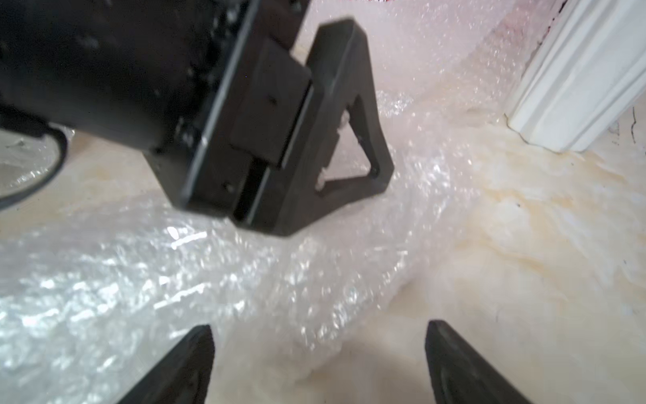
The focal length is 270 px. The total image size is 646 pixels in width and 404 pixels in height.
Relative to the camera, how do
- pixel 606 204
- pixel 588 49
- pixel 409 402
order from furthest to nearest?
pixel 606 204, pixel 588 49, pixel 409 402

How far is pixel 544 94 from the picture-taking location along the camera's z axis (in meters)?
0.244

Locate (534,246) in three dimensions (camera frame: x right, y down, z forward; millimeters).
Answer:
(161, 32, 210)

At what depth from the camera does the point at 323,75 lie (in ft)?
0.291

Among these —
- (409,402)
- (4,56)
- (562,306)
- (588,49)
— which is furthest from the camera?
(588,49)

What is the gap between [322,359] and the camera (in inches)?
6.48

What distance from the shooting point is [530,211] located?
0.228 m

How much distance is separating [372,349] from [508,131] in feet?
0.836

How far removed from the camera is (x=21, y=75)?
2.44 inches

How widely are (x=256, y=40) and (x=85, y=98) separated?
0.050 meters

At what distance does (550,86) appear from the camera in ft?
0.781

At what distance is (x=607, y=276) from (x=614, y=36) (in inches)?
6.30

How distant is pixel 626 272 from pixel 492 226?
0.295 feet

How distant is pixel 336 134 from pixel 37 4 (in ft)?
0.268

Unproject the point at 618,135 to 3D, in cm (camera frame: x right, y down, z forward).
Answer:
(30.8, -6.5, 28.5)

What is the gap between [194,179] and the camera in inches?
2.62

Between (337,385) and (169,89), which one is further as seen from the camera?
(337,385)

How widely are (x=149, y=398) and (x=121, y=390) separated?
0.390 feet

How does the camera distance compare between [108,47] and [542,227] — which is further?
[542,227]

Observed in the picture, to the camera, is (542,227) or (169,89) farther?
(542,227)

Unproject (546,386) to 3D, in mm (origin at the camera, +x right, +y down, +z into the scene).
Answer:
(128, 99, 160)

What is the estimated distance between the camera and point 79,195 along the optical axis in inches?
9.15

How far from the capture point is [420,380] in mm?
160
